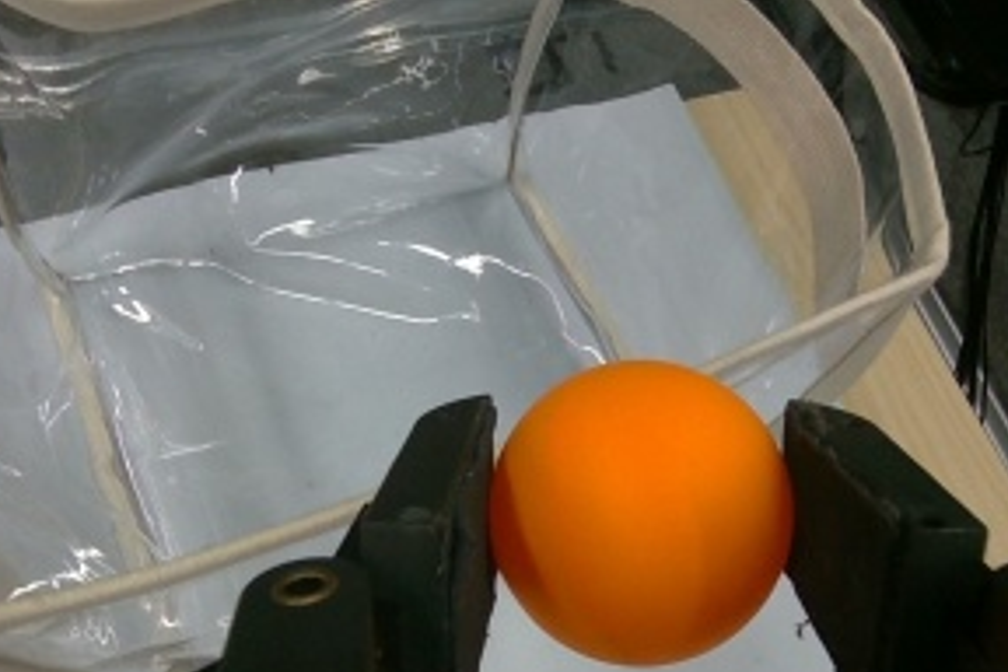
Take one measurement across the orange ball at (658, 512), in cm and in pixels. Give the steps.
True size ≈ 3.5 cm
Edges: (491, 512), (792, 512)
Size in the image = 792 - 491 = 301 px
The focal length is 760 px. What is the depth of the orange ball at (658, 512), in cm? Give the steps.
Distance from the camera = focal length × true size / size in the image = 760 × 3.5 / 301 = 8.8 cm
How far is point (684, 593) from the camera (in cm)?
8.2
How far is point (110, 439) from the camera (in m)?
0.335
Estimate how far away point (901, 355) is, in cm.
46.5
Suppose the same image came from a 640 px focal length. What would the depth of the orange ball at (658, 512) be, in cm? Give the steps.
Distance from the camera = focal length × true size / size in the image = 640 × 3.5 / 301 = 7.4 cm
